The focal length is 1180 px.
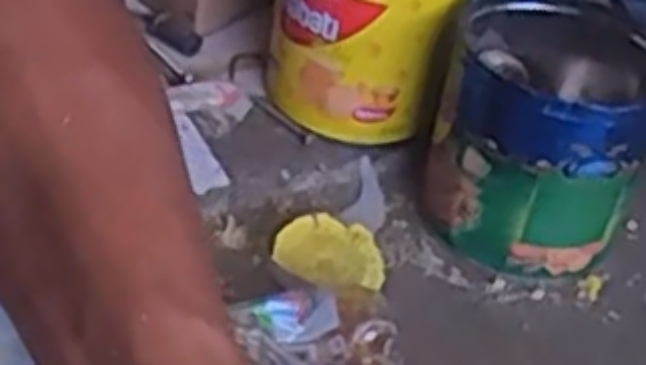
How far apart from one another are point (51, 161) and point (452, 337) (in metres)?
0.55

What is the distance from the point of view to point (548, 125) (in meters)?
0.78

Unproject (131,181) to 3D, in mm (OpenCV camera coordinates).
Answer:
(-49, 0, 302)

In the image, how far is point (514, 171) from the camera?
31.98 inches

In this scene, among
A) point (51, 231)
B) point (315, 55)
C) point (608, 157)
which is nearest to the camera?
point (51, 231)

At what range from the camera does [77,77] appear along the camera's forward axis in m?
0.31

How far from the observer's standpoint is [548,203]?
2.670 ft

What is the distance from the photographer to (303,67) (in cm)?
90.6

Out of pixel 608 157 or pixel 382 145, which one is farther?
pixel 382 145

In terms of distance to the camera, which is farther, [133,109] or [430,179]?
[430,179]

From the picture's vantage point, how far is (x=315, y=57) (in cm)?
89.3

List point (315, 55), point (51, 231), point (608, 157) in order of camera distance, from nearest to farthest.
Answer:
point (51, 231) < point (608, 157) < point (315, 55)

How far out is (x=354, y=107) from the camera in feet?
2.96

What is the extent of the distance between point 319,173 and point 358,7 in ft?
0.47

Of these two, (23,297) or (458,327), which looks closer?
(23,297)

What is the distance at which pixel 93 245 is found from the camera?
294mm

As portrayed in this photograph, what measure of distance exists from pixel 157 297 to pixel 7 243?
0.06m

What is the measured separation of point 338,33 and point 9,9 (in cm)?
55.9

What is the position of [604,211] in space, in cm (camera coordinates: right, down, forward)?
(19.4, 2.0, 83.8)

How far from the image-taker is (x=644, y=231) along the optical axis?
0.93 m

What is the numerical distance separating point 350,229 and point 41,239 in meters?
0.55

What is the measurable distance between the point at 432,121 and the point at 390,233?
100 mm

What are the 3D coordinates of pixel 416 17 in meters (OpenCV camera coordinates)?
(0.067, -0.120, 0.860)
